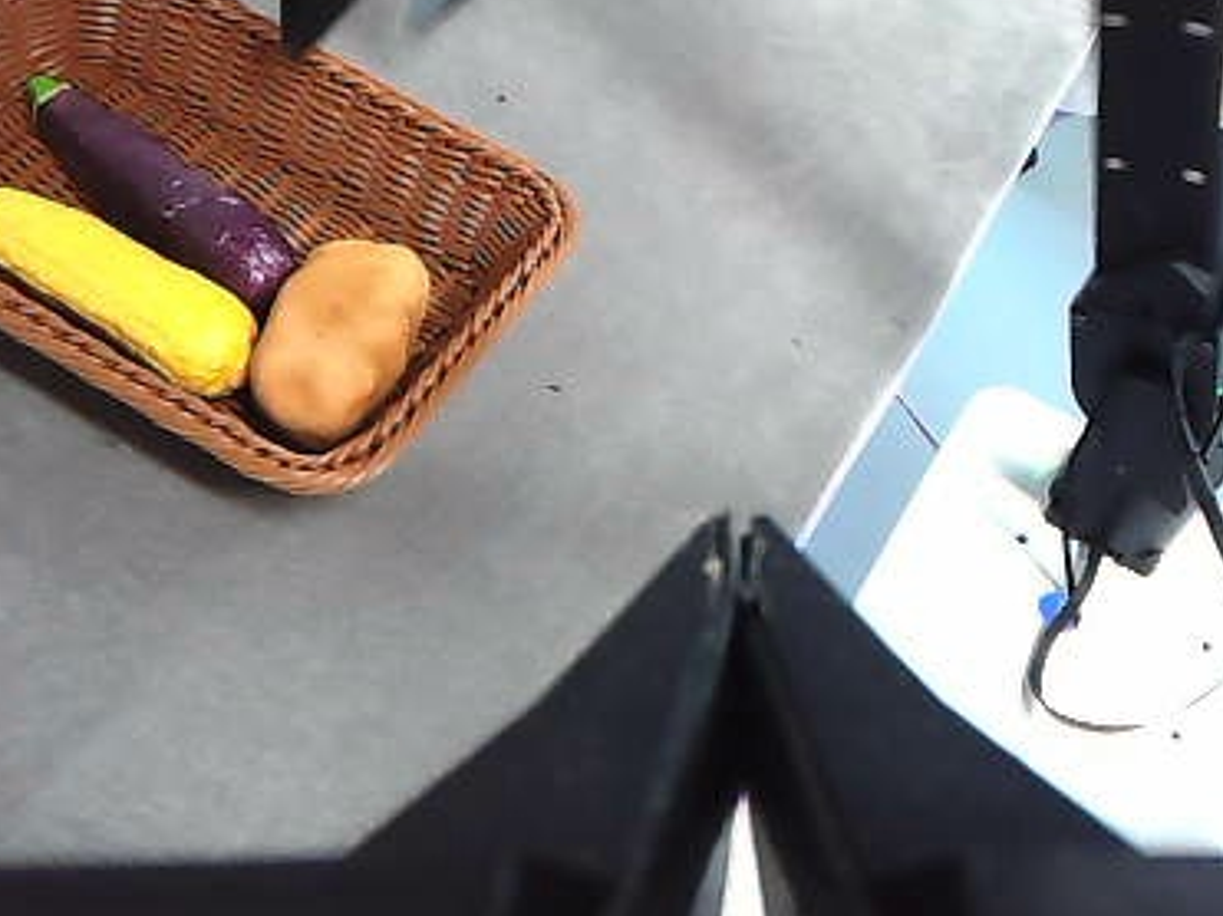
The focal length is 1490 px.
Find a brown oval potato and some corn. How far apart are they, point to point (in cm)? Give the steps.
Brown oval potato: pixel (351, 311), depth ~ 58.8 cm
Corn: pixel (189, 327), depth ~ 56.4 cm
Difference in the image plane ~ 5.4 cm
Depth difference = 58.8 - 56.4 = 2.4 cm
Distance = sqrt(difference in the image plane**2 + depth difference**2) = sqrt(5.4**2 + 2.4**2) = 5.9 cm
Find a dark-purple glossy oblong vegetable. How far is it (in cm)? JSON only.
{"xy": [130, 172], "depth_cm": 63.4}
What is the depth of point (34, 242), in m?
0.58
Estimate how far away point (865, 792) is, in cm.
8.4
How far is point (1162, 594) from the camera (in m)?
0.67
